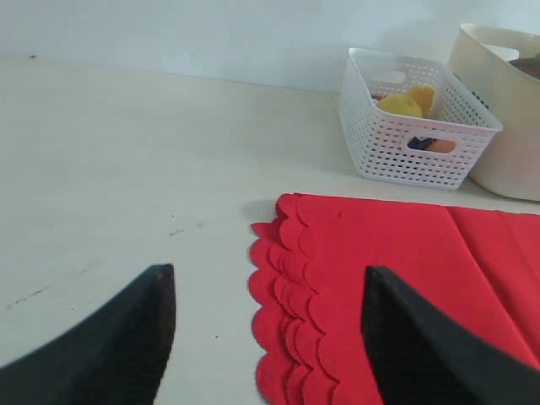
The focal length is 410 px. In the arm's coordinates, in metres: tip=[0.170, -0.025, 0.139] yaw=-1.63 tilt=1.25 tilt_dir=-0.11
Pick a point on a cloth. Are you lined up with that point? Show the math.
Cloth: at (388, 278)
Spot straight below the gripper: below the picture
Gap right in the picture ~ 0.026 m
Gap up in the picture ~ -0.006 m (measured in the arm's xy plane; from this camera angle, the point appears above the landing spot)
Picture right, in the arm's axes = (cos(yaw), sin(yaw)) = (cos(-1.63), sin(-1.63)) = (-0.059, -0.998)
Picture up, in the arm's axes = (-sin(yaw), cos(yaw)) = (0.998, -0.059)
Move = gap right * picture right + gap up * picture up = 0.026 * (-0.059, -0.998) + (-0.006) * (0.998, -0.059) = (-0.008, -0.026) m
Target = tip + move = (0.170, -0.025) + (-0.008, -0.026) = (0.162, -0.051) m
Length of the move = sqrt((-0.008)**2 + (-0.026)**2) = 0.027 m
Lined up (within 0.02 m)? 0.027 >= 0.02, so no
